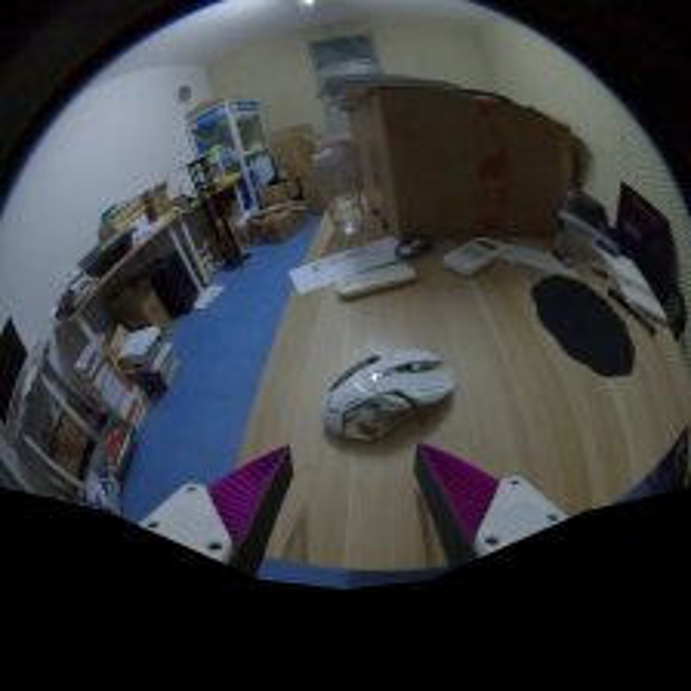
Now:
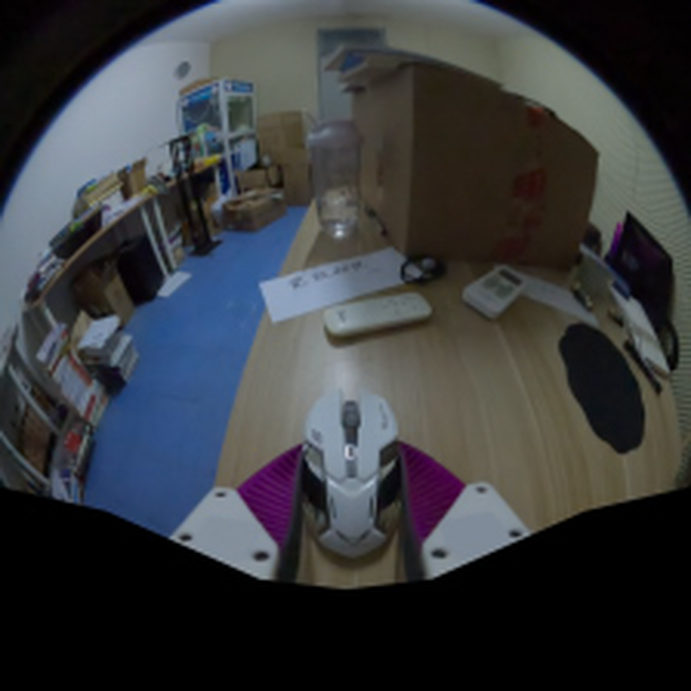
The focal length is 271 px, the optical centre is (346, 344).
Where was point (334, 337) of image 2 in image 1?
[343, 297]
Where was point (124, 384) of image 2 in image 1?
[166, 388]
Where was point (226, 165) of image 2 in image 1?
[246, 182]
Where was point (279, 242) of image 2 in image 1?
[305, 250]
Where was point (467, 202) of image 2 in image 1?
[441, 190]
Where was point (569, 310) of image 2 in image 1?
[545, 266]
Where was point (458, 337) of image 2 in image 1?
[437, 290]
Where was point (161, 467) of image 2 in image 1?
[204, 458]
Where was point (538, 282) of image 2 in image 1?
[517, 248]
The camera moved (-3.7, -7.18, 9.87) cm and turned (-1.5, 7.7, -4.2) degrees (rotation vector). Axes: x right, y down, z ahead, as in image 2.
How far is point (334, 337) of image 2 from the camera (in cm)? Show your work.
Match in image 1: (343, 297)
Lens distortion: small
Corrected for the turn = (343, 297) rotated by (1.5, -7.7, 4.2) degrees = (310, 288)
Parallax in y = 288 - 337 = -49 px
Pixels from centre = 288 - 344 = -56 px
Depth = (focal length * move down - pixels from centre * move ahead) / parallax = (271 * (-7.18) - (-56) * 9.87) / (-49) = (-1945.78 - (-552.72)) / (-49) = -1393.06 / (-49) = 28.4 cm
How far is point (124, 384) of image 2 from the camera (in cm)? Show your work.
Match in image 1: (166, 388)
Lens distortion: too large to triangulate
Estimated depth: about 108.8 cm
